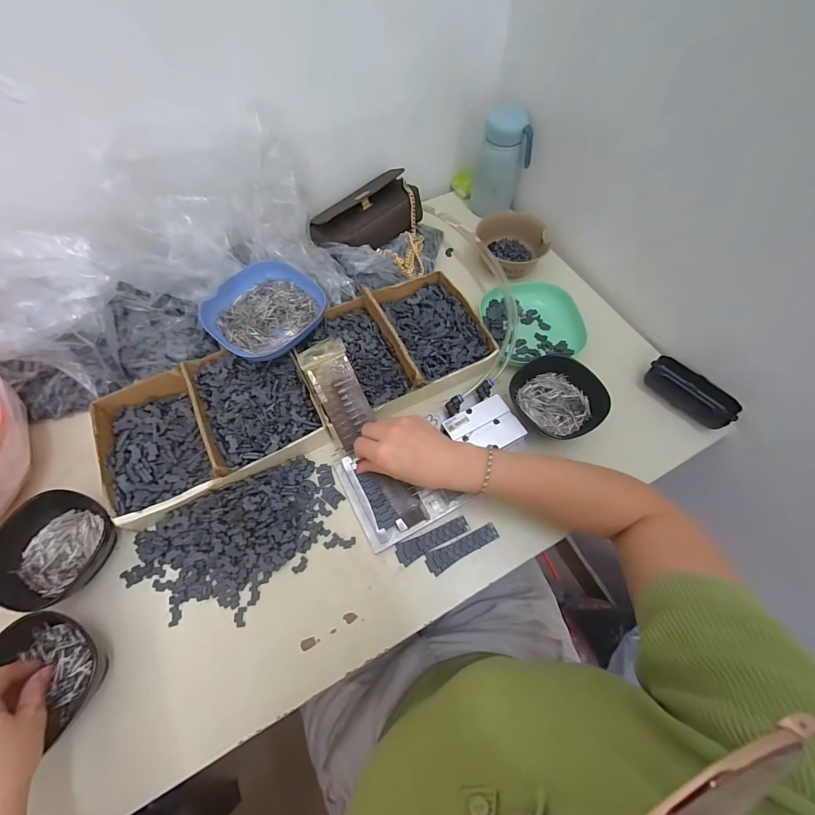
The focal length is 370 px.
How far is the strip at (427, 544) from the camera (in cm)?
41.2
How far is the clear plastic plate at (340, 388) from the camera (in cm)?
42.9
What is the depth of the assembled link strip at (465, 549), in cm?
40.9
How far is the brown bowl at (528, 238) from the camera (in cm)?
57.8
